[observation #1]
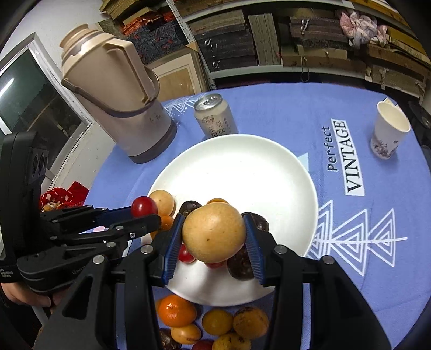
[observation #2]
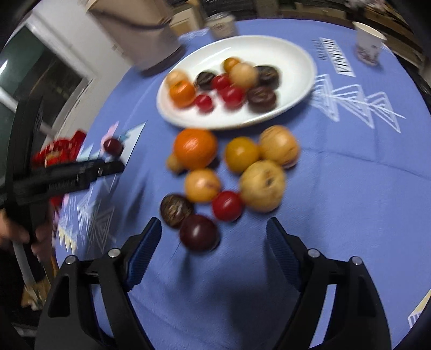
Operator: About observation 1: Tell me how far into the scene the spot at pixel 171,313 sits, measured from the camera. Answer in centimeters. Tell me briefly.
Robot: The spot at pixel 171,313 sits about 13.8 centimetres away.
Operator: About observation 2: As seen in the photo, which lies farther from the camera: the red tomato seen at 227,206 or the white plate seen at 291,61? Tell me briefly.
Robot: The white plate is the farther one.
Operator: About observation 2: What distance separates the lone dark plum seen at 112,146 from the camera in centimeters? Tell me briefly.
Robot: That's 26.9 centimetres.
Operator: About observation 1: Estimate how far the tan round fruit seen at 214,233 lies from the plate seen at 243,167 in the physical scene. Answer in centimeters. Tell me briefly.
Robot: Just about 18.8 centimetres.
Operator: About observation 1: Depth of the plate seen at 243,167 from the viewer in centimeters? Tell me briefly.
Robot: I'd estimate 27.1 centimetres.
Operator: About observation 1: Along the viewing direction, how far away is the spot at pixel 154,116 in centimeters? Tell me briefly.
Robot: About 34.2 centimetres.
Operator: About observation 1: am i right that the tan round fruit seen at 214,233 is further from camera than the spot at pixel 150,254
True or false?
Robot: True.
